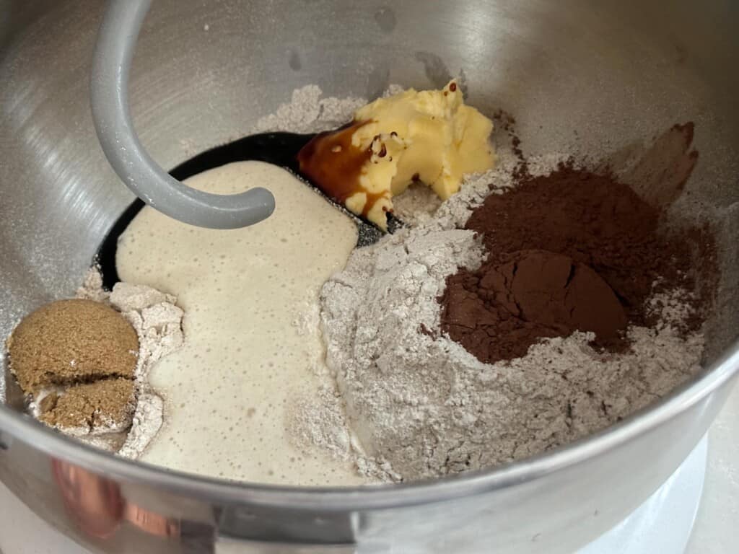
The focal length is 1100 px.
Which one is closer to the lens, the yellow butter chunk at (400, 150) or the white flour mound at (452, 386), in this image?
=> white flour mound
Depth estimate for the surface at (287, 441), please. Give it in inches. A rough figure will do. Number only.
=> 11
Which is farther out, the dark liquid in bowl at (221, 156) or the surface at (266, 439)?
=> dark liquid in bowl at (221, 156)
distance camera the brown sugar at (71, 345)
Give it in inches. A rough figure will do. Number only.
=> 11
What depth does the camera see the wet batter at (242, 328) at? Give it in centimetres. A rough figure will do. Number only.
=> 30
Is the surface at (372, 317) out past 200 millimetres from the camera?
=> Yes
